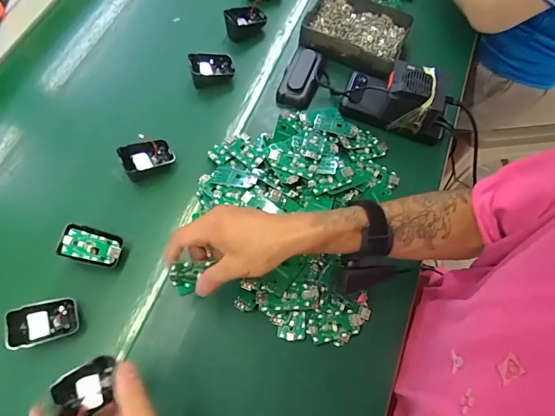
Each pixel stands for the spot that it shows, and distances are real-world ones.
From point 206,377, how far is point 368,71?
20.34 inches

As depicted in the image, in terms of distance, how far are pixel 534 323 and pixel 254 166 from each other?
0.36 metres

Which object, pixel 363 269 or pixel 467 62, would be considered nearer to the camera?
pixel 363 269

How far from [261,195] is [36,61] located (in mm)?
525

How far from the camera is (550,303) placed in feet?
0.89

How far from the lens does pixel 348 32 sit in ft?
2.12

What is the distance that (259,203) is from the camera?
501 millimetres

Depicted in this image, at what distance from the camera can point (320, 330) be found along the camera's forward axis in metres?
0.47

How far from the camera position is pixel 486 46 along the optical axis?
73.8 cm

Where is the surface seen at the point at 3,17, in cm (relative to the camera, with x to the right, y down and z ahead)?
(-45.3, -31.5, 64.2)

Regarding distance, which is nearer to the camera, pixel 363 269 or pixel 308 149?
pixel 363 269

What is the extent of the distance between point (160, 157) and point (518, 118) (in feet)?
2.71

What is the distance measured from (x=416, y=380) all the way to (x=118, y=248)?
1.242ft

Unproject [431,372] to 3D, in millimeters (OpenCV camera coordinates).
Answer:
(158, 169, 398)

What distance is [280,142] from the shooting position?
1.782ft

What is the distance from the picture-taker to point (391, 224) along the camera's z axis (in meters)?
0.41

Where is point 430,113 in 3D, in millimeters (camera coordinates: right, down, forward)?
(210, -130, 532)

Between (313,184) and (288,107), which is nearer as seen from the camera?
(313,184)

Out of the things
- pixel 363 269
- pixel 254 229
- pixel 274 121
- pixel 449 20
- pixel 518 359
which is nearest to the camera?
pixel 518 359

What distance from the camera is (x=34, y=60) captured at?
0.70 m

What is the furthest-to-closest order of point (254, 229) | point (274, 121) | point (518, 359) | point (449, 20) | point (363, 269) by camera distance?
point (449, 20), point (274, 121), point (363, 269), point (254, 229), point (518, 359)

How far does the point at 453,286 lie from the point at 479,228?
0.373ft

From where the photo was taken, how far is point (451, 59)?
0.70 m
